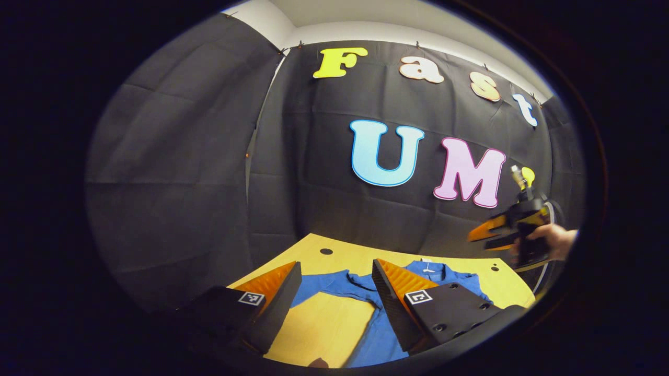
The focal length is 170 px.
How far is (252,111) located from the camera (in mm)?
707

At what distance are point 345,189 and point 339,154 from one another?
7.37 inches

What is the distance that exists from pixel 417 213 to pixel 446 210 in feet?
0.485

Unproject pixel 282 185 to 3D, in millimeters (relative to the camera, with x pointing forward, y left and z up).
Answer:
(862, 285, 37)

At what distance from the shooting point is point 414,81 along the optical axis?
595 mm

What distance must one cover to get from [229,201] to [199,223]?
0.197 metres

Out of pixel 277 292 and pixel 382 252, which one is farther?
pixel 382 252

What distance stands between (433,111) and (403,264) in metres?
0.788

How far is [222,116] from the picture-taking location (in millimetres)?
575

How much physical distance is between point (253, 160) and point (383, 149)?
2.129 ft

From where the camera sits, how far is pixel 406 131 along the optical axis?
0.660 m

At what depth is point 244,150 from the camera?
722 millimetres

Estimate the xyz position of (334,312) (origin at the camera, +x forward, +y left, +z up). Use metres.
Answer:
(0.317, 0.003, -0.342)

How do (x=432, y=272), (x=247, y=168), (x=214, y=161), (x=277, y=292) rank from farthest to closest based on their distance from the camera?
(x=247, y=168)
(x=214, y=161)
(x=432, y=272)
(x=277, y=292)

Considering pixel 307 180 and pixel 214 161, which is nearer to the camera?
pixel 214 161

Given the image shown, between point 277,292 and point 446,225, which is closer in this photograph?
point 277,292

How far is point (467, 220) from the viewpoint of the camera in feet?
2.000

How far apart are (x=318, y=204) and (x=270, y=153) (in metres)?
0.400

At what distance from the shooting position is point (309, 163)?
2.684 ft

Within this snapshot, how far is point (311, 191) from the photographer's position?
0.848 meters

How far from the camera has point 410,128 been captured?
2.139 feet

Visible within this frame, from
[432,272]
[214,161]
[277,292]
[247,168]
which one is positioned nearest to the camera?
[277,292]

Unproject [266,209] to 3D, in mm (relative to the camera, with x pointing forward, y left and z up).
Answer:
(842, 375, -106)
